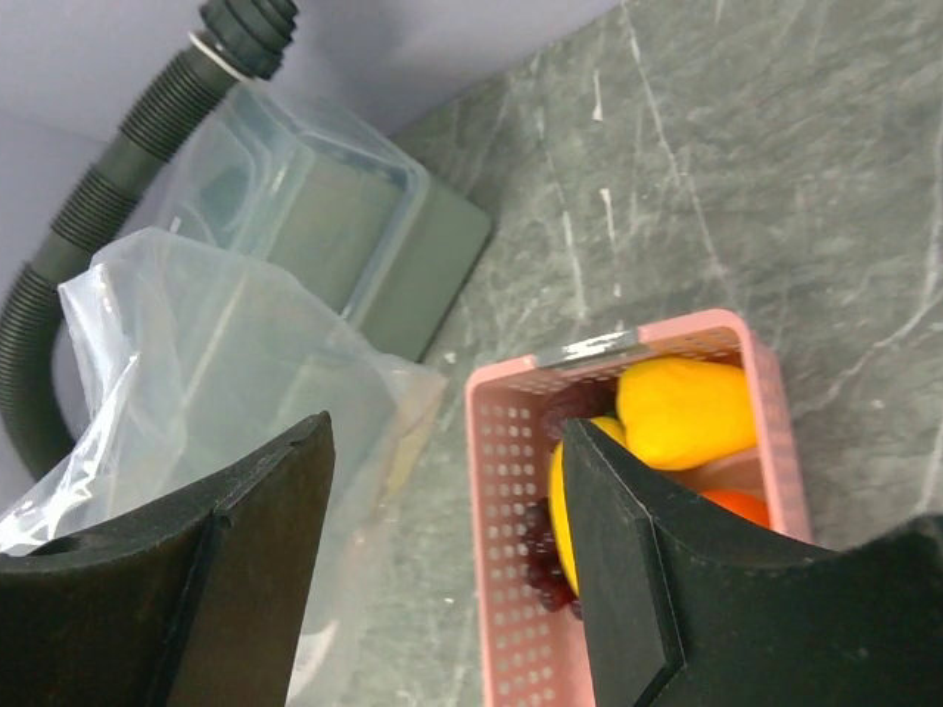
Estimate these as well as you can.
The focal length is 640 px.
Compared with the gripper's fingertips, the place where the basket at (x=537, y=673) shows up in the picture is lower.
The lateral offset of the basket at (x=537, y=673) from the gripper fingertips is 5.2 cm to the right.
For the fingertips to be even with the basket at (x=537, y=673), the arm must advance 3.7 cm.
